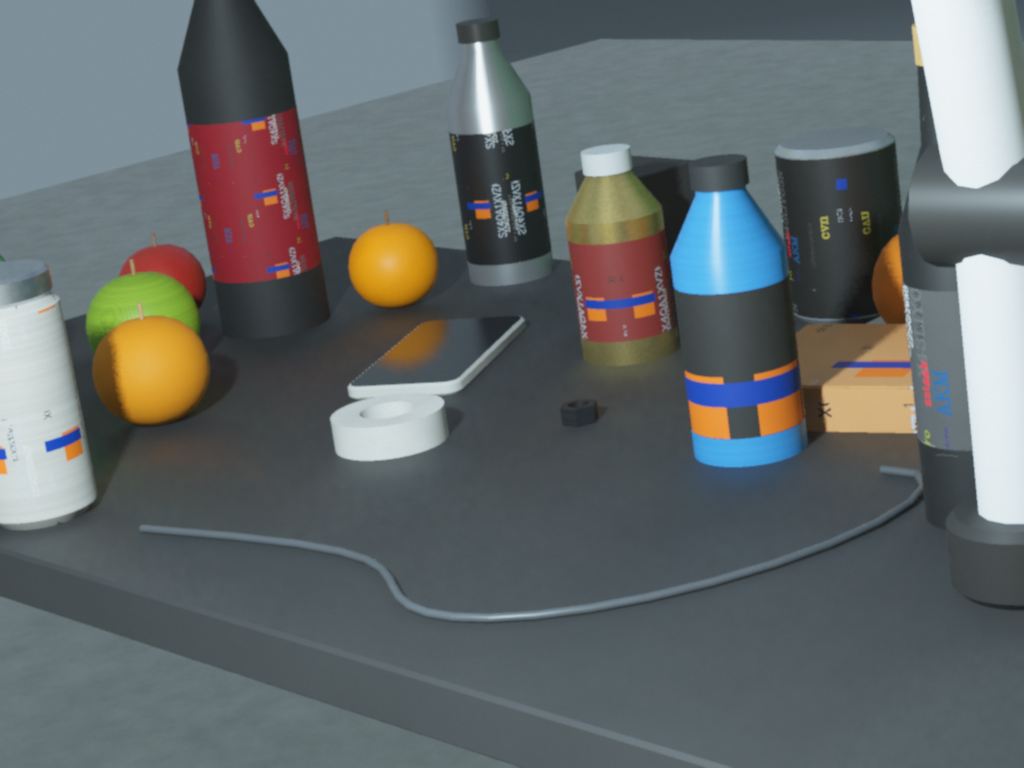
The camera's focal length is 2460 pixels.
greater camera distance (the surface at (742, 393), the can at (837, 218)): The can at (837, 218).
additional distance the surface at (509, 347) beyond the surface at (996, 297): 2 ft.
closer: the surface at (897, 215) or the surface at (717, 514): The surface at (717, 514).
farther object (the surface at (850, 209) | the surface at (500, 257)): The surface at (500, 257).
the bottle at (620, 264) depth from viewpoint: 5 ft.
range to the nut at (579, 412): 5 ft.
